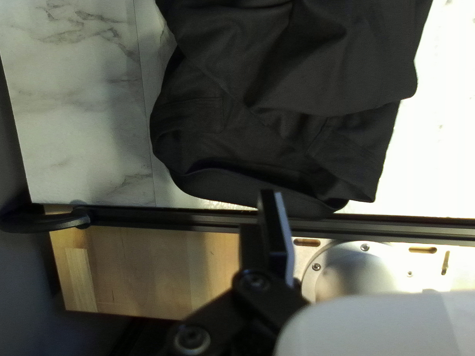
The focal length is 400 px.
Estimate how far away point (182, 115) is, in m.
0.342
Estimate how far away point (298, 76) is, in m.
0.329
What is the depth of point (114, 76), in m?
0.404
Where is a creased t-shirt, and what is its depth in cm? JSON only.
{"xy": [290, 76], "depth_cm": 33.0}
